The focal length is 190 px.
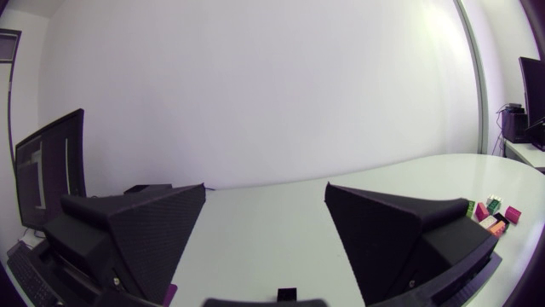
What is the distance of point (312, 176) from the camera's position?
812 millimetres

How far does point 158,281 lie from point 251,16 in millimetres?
885

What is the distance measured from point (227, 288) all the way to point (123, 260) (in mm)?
345

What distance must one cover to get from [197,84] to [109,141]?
0.643 m

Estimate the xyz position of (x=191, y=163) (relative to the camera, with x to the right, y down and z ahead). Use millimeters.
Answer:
(-328, 112, 833)

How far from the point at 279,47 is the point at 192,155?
0.601 meters

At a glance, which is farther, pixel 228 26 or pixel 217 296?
pixel 228 26

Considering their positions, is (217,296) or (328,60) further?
(328,60)

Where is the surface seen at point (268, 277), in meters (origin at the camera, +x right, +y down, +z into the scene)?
(0.010, 0.268, 0.306)

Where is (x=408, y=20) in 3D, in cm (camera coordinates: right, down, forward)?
(76.9, -62.4, 66.2)

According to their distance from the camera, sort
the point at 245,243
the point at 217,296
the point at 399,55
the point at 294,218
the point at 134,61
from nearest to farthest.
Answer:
the point at 217,296 → the point at 245,243 → the point at 294,218 → the point at 399,55 → the point at 134,61

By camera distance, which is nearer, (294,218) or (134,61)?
(294,218)

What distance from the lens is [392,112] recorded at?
75.0 cm

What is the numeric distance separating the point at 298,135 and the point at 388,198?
73.4cm

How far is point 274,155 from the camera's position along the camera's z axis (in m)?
0.808

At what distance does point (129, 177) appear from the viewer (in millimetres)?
863

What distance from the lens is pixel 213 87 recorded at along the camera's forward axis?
2.551 ft

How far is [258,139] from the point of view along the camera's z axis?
80.2 centimetres

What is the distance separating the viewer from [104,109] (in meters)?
0.817

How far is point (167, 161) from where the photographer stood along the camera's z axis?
0.837 metres

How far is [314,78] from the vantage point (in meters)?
0.751

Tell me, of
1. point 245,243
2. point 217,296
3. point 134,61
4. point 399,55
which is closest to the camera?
point 217,296

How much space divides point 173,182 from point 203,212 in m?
0.325
